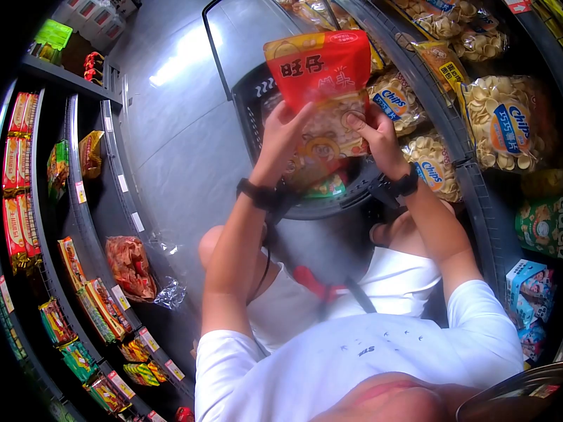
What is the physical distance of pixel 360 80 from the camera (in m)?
0.281

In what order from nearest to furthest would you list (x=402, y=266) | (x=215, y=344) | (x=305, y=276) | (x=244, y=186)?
1. (x=215, y=344)
2. (x=244, y=186)
3. (x=402, y=266)
4. (x=305, y=276)

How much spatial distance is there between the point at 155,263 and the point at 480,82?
1.264m

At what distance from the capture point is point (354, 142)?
1.194 feet

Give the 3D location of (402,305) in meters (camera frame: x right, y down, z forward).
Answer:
(0.284, 0.231, 0.429)

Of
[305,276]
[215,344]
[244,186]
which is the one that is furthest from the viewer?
[305,276]

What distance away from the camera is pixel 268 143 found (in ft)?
1.123

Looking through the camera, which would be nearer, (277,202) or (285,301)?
(277,202)

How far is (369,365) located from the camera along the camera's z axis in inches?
8.46

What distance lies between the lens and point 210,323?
0.996ft

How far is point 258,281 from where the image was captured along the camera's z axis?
1.358 ft

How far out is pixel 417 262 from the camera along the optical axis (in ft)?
1.381

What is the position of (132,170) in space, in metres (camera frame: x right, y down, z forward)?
(-0.851, -0.225, 0.994)

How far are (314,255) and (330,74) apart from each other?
765 millimetres

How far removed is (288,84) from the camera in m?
0.316

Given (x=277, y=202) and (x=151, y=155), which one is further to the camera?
(x=151, y=155)

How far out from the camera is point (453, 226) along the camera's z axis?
1.046 feet

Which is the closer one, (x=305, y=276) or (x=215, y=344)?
(x=215, y=344)

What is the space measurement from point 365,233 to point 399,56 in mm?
701

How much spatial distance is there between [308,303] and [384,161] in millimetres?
396

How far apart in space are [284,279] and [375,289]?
23.5 cm

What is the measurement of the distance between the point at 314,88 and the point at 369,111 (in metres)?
0.105

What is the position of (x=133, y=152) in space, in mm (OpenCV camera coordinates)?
(-865, -331, 999)
